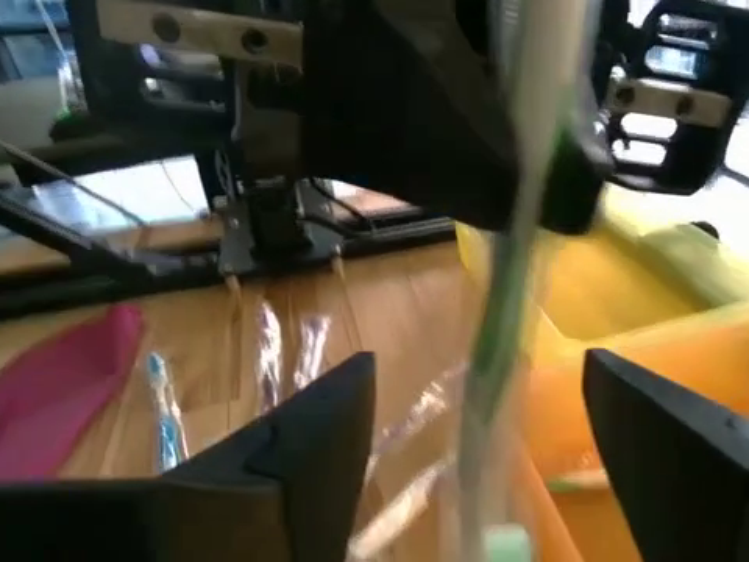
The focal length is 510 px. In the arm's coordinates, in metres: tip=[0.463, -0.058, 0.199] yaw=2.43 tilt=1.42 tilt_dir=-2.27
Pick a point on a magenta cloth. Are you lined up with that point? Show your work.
Magenta cloth: at (5, 434)
Where the gripper would land if lowered vertically: (490, 366)
Offset right in the image ≈ -0.328 m
Offset up in the image ≈ 0.164 m, ignoring height (the point only appears below the landing spot because of the viewpoint)
Image right, in the arm's axes = (cos(yaw), sin(yaw)) = (cos(2.43), sin(2.43)) = (-0.757, 0.653)
Image up, in the arm's axes = (-sin(yaw), cos(yaw)) = (-0.653, -0.757)
Move = offset right × image right + offset up × image up = -0.328 × (-0.757, 0.653) + 0.164 × (-0.653, -0.757) = (0.141, -0.338) m
Goal = tip + move = (0.463, -0.058) + (0.141, -0.338) = (0.604, -0.396) m
Distance to move = √(0.141² + (-0.338)²) = 0.366 m
Lined up (within 0.02 m)? 0.366 ≥ 0.02, so no
